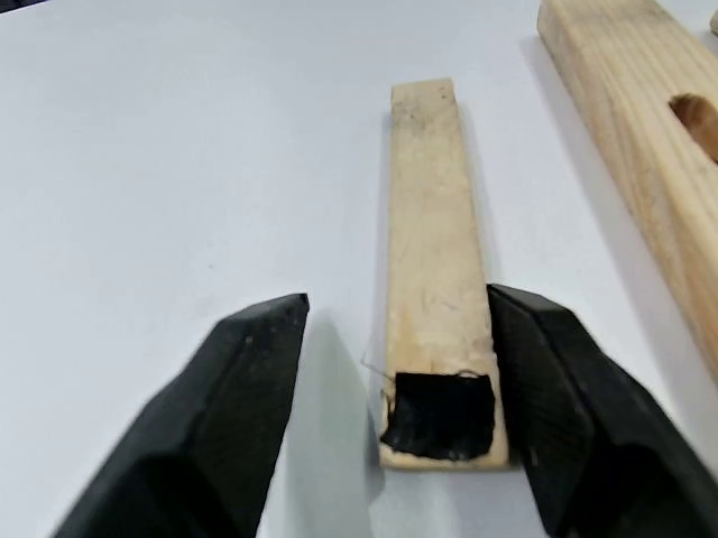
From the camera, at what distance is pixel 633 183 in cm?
11.3

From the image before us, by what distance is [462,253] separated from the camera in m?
0.09

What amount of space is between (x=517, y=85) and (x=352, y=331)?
5.57 inches

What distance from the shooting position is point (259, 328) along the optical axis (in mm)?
70

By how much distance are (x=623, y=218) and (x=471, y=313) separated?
0.250 ft

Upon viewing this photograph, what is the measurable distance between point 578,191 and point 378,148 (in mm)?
81

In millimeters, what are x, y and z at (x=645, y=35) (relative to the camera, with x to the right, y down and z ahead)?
(113, -104, 137)

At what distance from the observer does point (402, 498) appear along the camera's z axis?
0.275ft

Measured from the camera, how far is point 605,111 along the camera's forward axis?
0.411 ft

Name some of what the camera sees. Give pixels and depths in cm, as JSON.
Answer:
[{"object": "short pale wooden crossbar", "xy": [436, 258], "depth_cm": 9.4}]

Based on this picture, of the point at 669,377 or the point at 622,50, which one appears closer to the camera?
the point at 669,377

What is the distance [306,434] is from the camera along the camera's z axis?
9.3 centimetres

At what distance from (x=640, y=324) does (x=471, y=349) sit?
57mm

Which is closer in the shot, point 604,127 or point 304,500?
point 304,500

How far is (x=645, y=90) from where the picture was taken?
118mm

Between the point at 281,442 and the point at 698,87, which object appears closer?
the point at 281,442

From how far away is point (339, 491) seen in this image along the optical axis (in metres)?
0.09

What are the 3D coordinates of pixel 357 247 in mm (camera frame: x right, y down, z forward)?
(-6, -14, 124)
